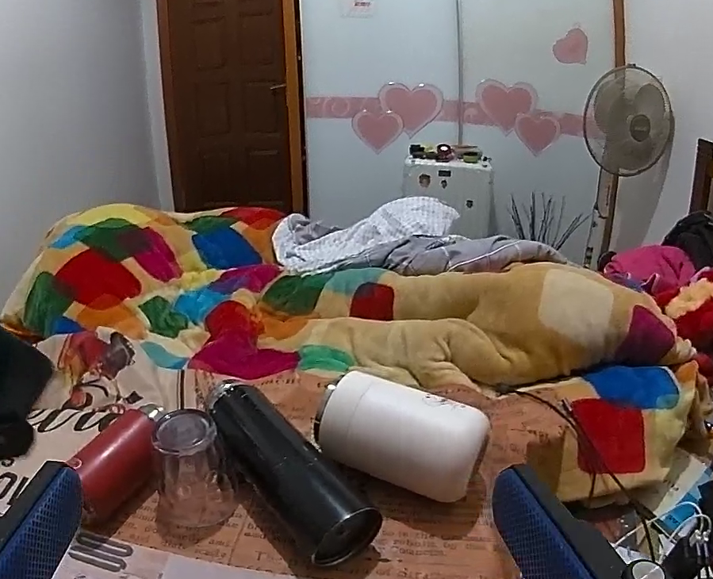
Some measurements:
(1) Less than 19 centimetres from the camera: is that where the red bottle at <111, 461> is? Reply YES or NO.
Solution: NO.
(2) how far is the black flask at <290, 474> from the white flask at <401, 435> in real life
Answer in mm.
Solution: 97 millimetres.
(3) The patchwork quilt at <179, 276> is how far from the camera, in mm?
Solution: 1060 millimetres.
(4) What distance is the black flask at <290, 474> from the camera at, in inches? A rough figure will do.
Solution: 14 inches.
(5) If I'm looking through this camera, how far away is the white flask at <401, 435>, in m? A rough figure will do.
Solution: 0.39 metres.
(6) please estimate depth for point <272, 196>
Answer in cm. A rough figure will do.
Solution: 305 centimetres.
